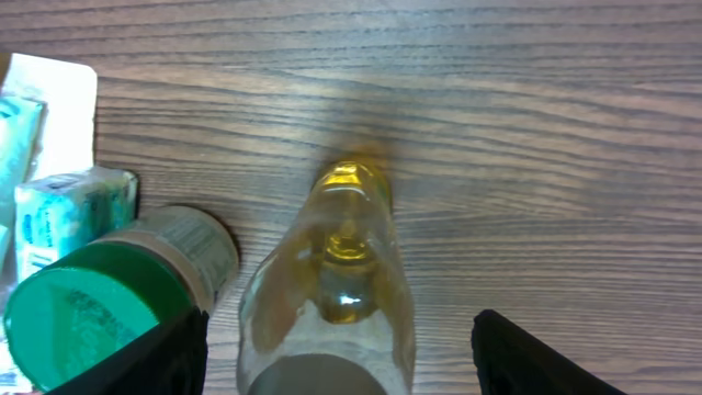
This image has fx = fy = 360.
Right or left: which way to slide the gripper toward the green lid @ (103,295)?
Left
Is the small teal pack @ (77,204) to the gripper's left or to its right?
Left
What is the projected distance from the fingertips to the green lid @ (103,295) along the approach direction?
3.1 centimeters
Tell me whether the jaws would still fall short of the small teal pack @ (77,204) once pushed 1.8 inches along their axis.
Yep
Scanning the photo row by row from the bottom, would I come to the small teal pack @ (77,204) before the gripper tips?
Nope
